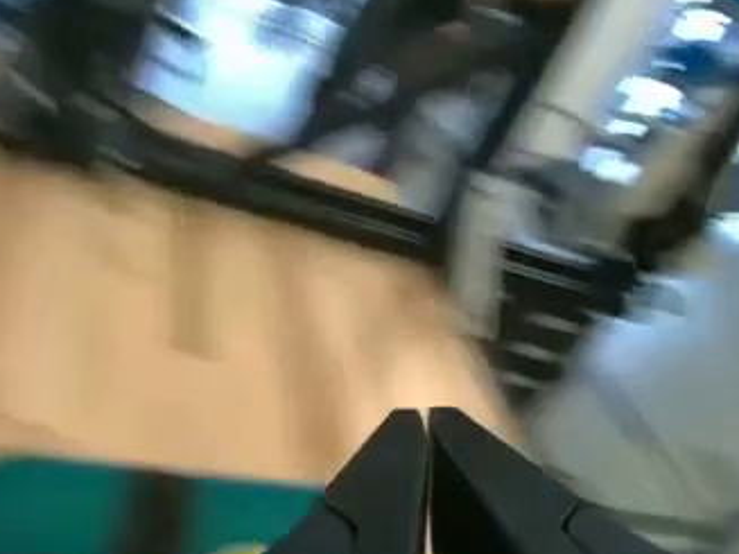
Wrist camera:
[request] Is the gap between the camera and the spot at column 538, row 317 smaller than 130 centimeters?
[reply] yes
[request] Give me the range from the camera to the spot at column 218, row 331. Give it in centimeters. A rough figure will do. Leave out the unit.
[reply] 50
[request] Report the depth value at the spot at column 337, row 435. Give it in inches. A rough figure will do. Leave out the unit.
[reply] 18
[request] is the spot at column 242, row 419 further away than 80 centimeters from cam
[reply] no
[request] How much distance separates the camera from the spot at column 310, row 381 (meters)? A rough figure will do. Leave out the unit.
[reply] 0.50
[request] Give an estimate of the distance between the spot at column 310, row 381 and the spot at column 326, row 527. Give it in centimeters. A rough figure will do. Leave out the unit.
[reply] 44
